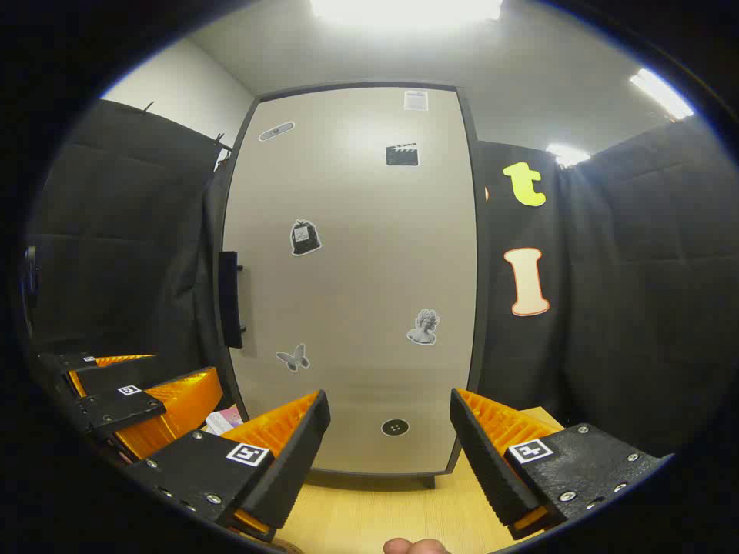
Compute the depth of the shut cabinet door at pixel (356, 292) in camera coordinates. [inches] 12.3 in
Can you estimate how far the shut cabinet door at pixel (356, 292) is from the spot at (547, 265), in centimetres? 86.4 cm
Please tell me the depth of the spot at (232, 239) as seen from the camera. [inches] 13.0 in
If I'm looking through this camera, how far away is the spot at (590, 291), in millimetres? 590 mm
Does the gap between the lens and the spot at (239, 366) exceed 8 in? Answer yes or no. Yes
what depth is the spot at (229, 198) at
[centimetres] 32.9 cm
